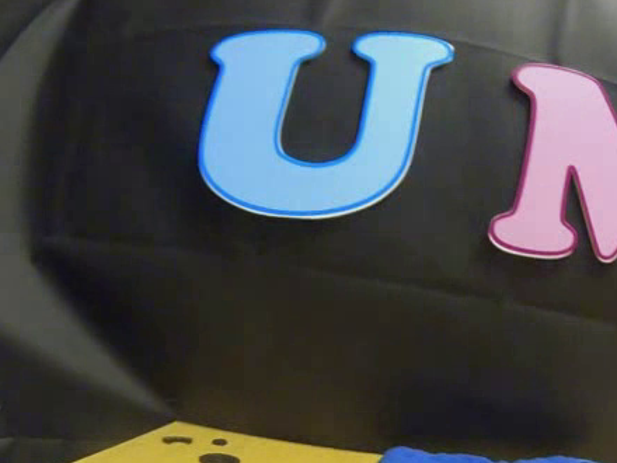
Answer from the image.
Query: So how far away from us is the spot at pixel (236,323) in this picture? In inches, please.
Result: Around 25.3 inches.
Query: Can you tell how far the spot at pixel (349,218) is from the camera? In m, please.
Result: 0.614 meters, roughly.
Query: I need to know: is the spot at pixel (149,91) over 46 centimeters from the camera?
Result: yes
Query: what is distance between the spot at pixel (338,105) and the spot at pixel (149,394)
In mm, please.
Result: 579 millimeters
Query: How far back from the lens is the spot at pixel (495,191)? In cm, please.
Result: I'd estimate 57.4 centimeters.
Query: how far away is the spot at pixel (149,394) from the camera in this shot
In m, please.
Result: The depth is 0.685 meters.
